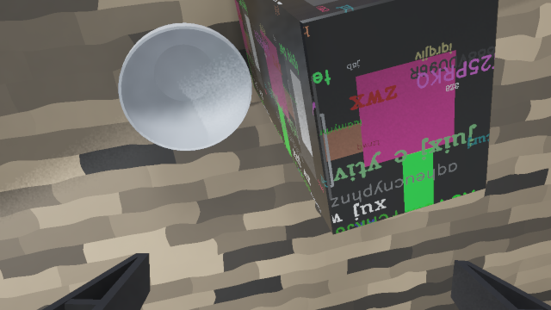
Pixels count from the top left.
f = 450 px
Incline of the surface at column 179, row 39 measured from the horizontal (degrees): 41 deg
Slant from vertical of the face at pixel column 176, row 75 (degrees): 90 deg
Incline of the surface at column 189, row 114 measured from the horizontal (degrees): 46 deg
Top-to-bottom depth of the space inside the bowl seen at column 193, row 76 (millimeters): 42 mm
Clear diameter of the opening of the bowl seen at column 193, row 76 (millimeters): 88 mm
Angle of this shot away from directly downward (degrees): 31 deg
